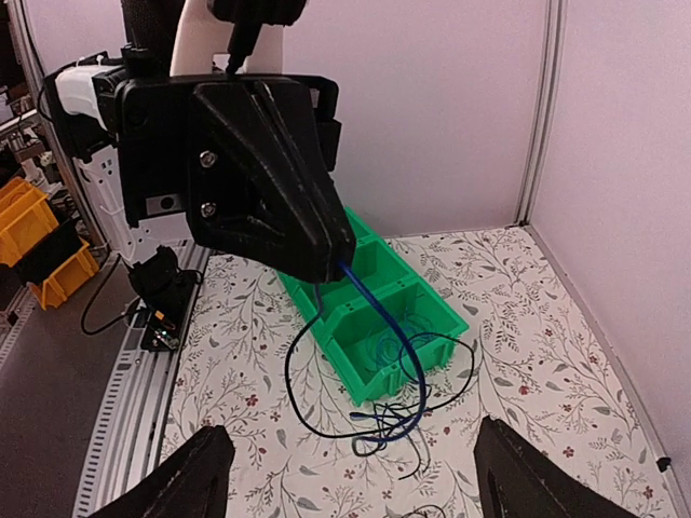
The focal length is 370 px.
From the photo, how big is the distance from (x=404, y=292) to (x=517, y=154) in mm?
438

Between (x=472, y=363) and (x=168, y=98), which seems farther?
(x=472, y=363)

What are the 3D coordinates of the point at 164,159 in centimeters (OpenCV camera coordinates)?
(-7.5, -4.0, 13.6)

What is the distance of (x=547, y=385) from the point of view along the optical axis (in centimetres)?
47.3

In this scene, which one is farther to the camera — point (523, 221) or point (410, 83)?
point (523, 221)

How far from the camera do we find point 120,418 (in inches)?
18.27

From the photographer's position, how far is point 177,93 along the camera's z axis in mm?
114

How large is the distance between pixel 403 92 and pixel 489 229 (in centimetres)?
35.4

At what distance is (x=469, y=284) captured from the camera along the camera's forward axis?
0.651 m

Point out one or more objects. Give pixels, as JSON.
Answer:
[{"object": "thin blue cable", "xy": [395, 328]}, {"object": "black wire", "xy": [288, 383]}]

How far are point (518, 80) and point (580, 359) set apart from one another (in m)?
0.533

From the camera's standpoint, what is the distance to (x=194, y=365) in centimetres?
54.8

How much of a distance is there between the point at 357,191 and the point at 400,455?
52.8 cm

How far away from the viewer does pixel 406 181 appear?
76.2cm

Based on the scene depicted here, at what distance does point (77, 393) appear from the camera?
493 mm

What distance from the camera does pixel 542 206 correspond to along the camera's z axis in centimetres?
73.9

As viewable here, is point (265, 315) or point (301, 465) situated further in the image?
point (265, 315)

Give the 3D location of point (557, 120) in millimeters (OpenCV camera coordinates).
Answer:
(423, -274, 623)
